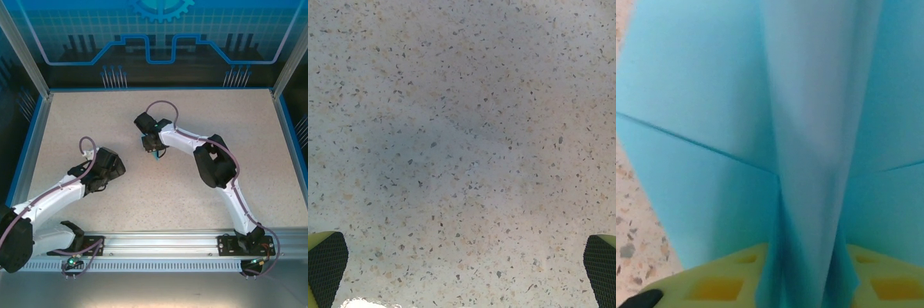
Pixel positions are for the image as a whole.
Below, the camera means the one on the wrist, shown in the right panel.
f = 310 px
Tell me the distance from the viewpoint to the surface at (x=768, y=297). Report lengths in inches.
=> Approx. 3.1 inches.
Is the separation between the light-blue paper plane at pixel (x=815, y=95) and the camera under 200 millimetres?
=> Yes.
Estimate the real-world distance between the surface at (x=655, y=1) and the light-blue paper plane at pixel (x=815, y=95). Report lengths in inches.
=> Approx. 2.1 inches.
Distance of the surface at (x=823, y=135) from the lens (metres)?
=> Approx. 0.080 metres.
